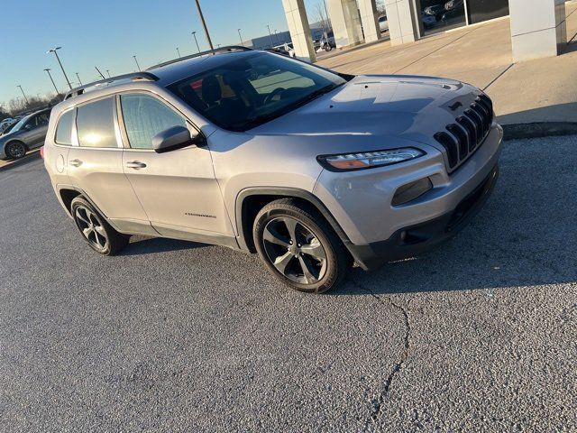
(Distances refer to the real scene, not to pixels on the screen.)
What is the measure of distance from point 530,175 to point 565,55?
4.97 meters

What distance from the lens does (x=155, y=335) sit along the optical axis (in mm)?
3465

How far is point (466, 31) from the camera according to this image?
17.3 metres

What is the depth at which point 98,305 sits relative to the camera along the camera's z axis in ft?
13.6

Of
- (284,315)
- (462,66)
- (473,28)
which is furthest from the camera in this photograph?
(473,28)

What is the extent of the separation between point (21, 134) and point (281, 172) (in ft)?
60.7

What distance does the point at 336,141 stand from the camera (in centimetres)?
282

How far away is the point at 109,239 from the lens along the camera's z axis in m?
4.96

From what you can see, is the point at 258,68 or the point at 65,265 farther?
the point at 65,265

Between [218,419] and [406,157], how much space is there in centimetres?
184

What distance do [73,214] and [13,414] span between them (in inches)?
106

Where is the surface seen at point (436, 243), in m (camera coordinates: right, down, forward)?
(0.93, 0.17, 2.84)

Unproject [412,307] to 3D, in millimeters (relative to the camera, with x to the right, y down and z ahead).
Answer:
(805, 588, 2959)

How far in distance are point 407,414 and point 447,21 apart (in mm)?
20938

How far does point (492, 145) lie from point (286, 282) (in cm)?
182

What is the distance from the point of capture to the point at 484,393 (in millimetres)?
2193

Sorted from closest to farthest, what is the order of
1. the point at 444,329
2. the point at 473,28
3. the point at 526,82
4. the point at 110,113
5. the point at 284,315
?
1. the point at 444,329
2. the point at 284,315
3. the point at 110,113
4. the point at 526,82
5. the point at 473,28

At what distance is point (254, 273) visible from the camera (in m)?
3.91

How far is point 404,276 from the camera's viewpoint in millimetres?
3293

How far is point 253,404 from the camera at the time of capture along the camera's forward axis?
2.56m

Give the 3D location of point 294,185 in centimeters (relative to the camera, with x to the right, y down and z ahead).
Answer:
(4, -20, 289)

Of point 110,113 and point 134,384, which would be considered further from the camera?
point 110,113

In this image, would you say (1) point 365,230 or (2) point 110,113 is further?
(2) point 110,113
